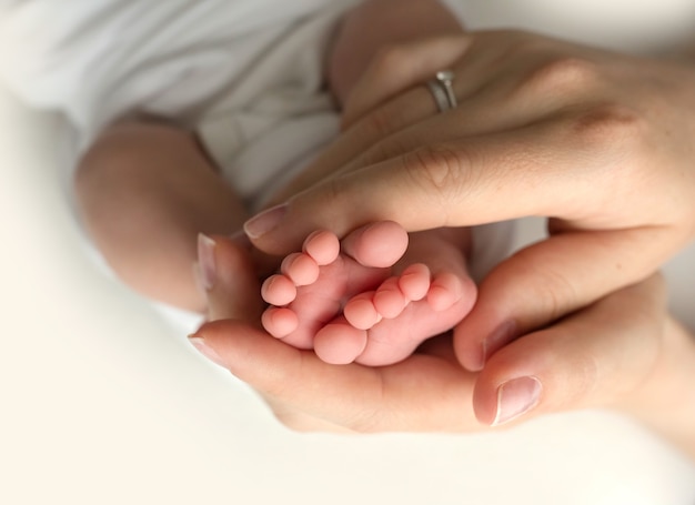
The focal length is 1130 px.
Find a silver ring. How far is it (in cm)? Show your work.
Position in the image: (443, 90)
Endpoints: (441, 71), (446, 110)
Span in pixels = sqrt((446 - 441)^2 + (110 - 71)^2) = 39 px
True span ≈ 1.1 cm
Depth = focal length * true span / span in pixels = 1130 * 1.1 / 39 = 31.9 cm
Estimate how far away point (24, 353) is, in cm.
42.3
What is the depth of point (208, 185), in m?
0.365
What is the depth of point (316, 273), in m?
0.261
